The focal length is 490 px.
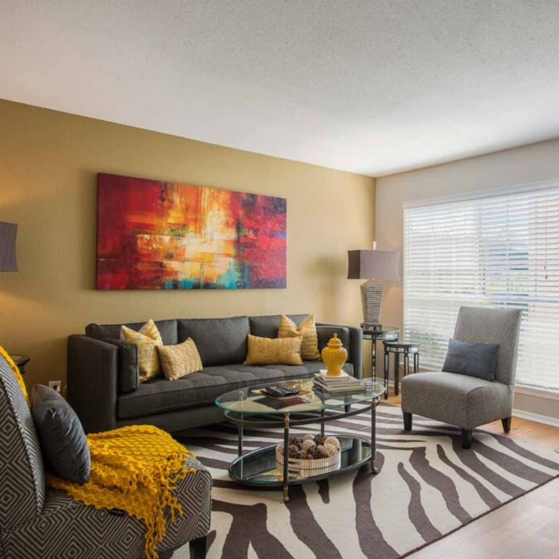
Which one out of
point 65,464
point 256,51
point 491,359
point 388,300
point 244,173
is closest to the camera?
point 65,464

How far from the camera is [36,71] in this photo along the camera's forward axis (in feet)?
10.1

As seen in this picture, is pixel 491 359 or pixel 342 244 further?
pixel 342 244

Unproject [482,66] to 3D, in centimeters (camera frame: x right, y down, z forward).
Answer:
(120, -126, 292)

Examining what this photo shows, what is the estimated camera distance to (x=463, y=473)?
309cm

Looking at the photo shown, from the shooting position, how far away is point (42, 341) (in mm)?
3748

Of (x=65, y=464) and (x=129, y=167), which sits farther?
(x=129, y=167)

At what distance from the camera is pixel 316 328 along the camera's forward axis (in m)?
4.75

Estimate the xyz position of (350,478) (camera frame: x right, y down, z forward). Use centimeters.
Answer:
(42, 119, 296)

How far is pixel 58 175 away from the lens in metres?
3.83

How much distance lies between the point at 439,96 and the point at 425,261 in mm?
2405

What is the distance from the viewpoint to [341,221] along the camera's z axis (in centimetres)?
570

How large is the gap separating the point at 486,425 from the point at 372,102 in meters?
2.80

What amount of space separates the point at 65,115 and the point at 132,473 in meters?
3.04

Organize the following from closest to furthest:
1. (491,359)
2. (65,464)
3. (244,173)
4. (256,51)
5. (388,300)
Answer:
(65,464) < (256,51) < (491,359) < (244,173) < (388,300)

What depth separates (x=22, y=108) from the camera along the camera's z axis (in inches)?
144

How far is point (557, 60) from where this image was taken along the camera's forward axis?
283 centimetres

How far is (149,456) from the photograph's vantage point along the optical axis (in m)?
2.03

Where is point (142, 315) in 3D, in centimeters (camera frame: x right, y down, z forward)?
(-119, 31, 426)

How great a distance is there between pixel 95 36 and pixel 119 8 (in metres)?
0.33

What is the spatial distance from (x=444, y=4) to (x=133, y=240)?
9.47 ft

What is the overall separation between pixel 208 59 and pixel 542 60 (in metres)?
1.93

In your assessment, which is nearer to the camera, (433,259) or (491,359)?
(491,359)
